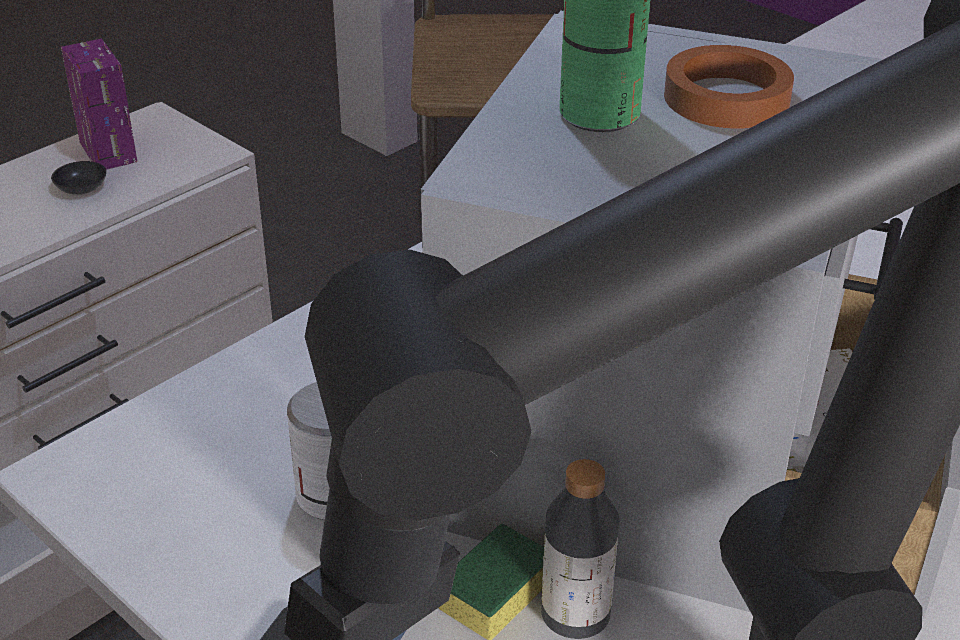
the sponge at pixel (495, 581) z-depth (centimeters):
110
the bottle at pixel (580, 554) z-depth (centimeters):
104
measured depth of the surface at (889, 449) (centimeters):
78
